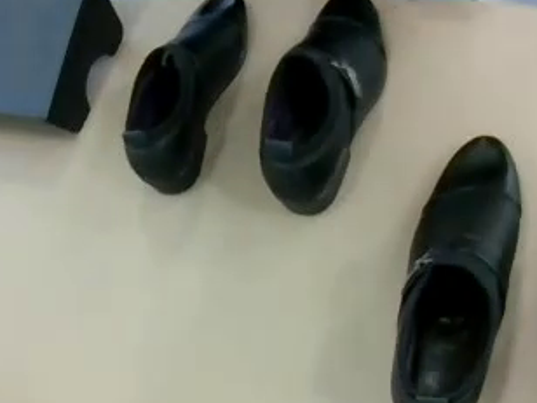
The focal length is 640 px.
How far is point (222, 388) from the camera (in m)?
0.581
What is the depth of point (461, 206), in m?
0.504
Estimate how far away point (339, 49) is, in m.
0.579
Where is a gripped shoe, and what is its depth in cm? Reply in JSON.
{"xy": [185, 75], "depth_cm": 60.7}
